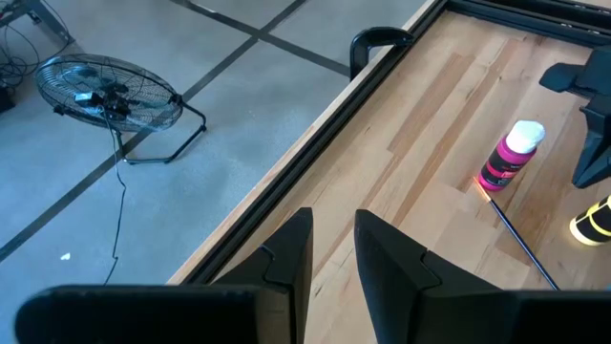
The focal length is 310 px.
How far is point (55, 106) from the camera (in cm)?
133.3
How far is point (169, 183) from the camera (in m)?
1.510
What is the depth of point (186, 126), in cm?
169.3
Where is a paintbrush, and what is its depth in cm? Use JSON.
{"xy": [482, 191], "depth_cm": 37.3}
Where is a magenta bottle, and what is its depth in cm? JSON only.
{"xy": [514, 152], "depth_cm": 31.0}
